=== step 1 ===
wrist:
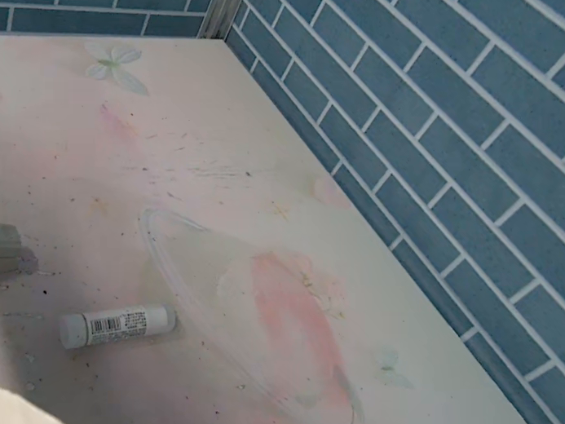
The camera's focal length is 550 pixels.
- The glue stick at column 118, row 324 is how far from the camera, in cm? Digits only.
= 42.9
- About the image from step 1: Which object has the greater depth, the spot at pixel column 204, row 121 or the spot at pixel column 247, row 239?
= spot at pixel column 204, row 121
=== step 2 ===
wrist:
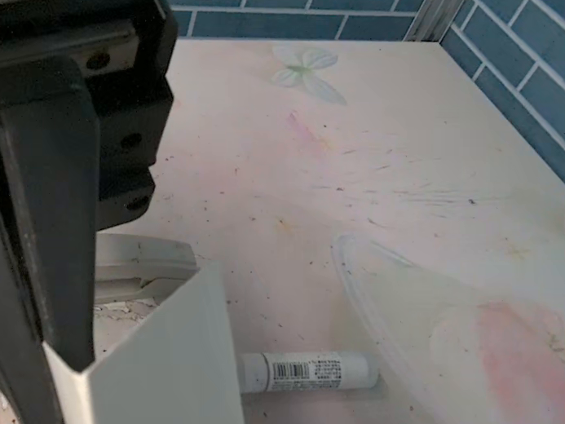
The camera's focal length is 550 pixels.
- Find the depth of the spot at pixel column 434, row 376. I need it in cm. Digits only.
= 46.7
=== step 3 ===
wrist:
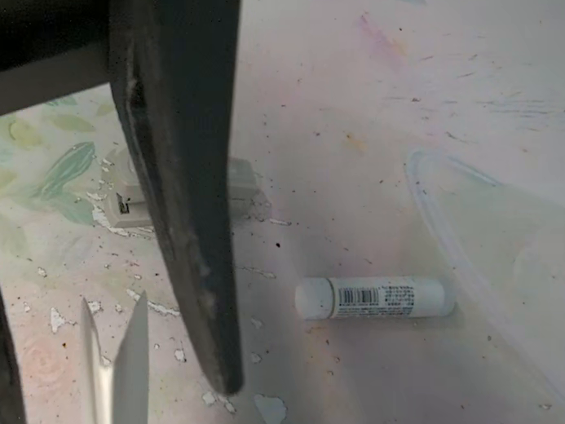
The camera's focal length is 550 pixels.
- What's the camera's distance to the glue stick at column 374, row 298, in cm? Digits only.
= 38.5
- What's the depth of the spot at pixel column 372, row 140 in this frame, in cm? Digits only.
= 50.6
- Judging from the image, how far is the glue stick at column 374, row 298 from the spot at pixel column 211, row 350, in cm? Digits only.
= 30.4
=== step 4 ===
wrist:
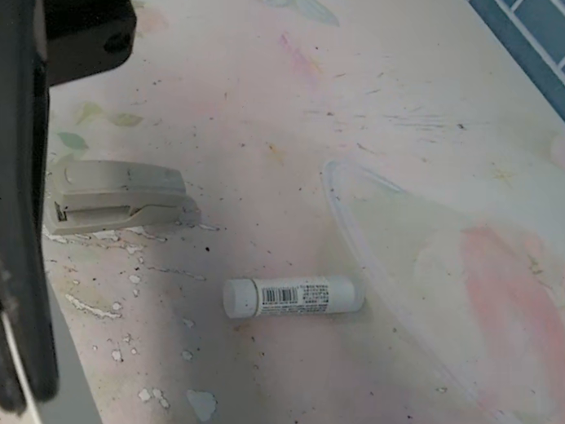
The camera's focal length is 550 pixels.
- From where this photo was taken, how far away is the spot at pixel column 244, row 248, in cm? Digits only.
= 43.9
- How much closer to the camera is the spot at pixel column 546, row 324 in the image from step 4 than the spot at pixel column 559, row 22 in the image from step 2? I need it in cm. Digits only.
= 23.8
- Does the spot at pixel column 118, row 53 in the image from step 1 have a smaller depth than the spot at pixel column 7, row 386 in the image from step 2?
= no
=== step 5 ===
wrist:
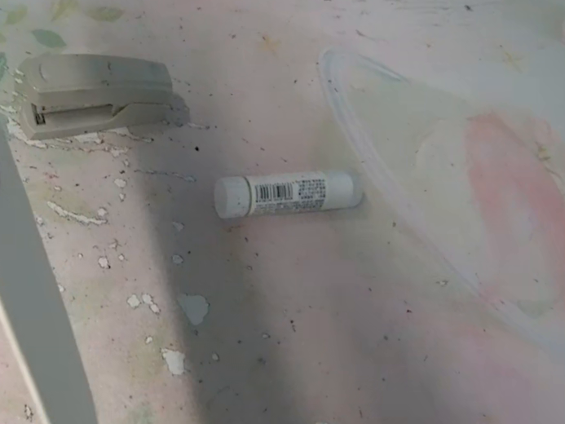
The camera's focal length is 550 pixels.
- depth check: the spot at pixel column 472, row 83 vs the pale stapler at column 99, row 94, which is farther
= spot at pixel column 472, row 83
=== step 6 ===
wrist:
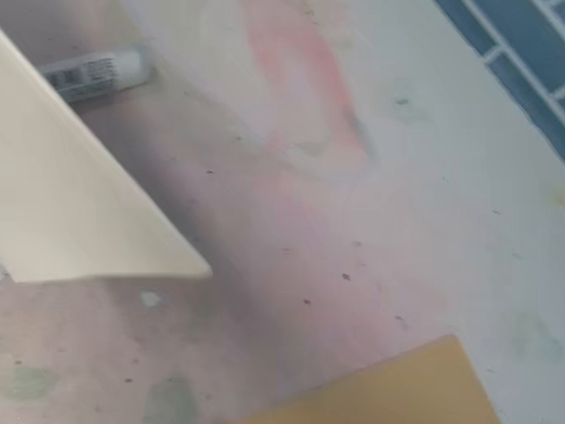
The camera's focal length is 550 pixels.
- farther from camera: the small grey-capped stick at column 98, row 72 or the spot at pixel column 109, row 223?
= small grey-capped stick at column 98, row 72
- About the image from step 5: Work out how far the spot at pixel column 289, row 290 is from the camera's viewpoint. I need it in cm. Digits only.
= 37.4
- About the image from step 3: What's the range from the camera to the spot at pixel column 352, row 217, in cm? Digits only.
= 45.2
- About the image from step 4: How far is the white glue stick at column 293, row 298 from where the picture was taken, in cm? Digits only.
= 40.1
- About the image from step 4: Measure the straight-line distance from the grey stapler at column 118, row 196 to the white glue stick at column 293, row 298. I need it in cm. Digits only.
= 13.9
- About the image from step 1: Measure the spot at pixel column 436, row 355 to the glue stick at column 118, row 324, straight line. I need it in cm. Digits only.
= 34.8
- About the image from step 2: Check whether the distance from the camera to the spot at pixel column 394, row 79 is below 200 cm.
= yes
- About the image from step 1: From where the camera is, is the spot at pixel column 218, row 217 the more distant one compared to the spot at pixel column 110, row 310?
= yes
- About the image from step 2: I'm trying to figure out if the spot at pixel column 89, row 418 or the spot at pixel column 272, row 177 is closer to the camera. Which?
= spot at pixel column 89, row 418
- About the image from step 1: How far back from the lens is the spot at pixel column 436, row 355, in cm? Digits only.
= 63.3
